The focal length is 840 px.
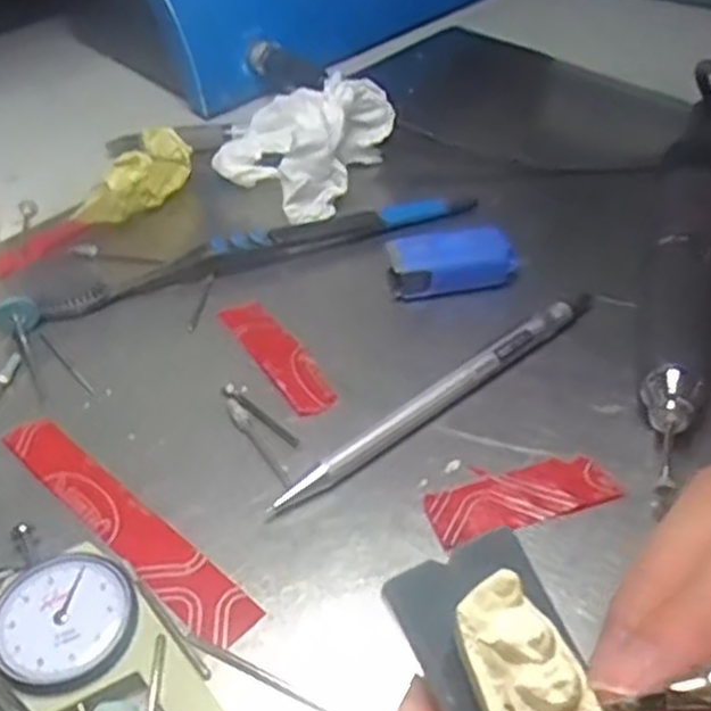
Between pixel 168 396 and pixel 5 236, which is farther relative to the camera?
pixel 5 236

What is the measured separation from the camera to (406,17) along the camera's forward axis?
48.6cm

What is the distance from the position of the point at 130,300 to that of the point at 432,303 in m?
0.116

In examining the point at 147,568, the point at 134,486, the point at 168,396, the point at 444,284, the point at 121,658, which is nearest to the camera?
the point at 121,658

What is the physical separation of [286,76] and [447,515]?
27.4 cm

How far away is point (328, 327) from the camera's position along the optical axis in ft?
1.021

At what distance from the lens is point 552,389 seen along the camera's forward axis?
280mm

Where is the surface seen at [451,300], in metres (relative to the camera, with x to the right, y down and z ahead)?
(0.035, -0.020, 0.316)

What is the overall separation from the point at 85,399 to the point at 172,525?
2.61 inches

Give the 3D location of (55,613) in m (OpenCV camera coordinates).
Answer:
(-0.077, 0.066, 0.211)

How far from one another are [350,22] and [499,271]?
21.3cm

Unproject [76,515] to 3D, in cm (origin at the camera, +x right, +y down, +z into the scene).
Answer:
(-8.3, 4.8, 24.7)

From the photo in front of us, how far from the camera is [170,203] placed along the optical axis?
1.266 ft

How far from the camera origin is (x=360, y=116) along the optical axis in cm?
38.2

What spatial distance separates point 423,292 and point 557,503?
0.104 meters

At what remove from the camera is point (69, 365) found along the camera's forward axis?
0.977 feet

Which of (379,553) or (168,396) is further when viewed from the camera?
(168,396)

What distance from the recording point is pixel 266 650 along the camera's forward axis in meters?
0.212

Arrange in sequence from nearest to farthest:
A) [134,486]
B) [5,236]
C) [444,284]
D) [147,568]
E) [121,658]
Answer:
1. [121,658]
2. [147,568]
3. [134,486]
4. [444,284]
5. [5,236]

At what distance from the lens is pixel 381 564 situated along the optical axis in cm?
23.0

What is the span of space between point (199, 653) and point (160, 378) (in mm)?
109

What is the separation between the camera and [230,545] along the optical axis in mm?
238
